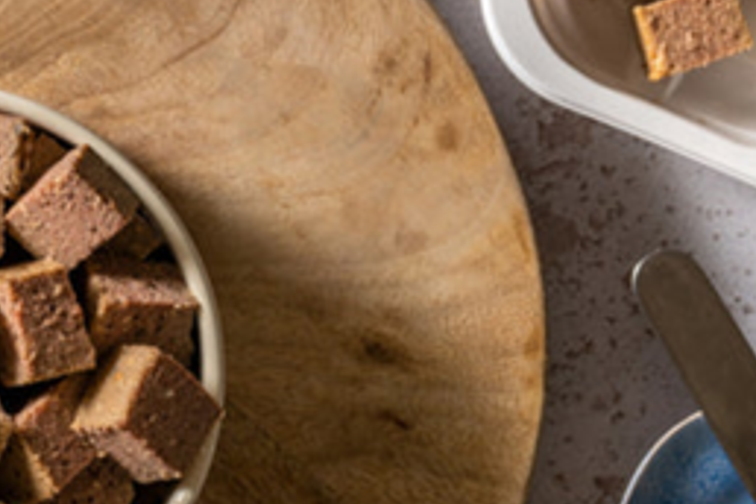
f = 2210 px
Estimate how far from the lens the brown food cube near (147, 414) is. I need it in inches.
From the look of it, the brown food cube near (147, 414) is 19 inches from the camera.
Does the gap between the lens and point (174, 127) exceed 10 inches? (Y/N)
Y
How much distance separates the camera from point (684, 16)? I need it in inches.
Along the camera's viewing axis, point (684, 16) is 21 inches out.
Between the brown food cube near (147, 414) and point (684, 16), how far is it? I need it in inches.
The segment joining point (684, 16) and the brown food cube near (147, 414) has a length of 7 inches.
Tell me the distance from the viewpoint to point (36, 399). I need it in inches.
From where the picture was taken, point (36, 399) is about 19 inches away.
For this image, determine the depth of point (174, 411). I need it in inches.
The distance between the lens and point (174, 411) is 19 inches.
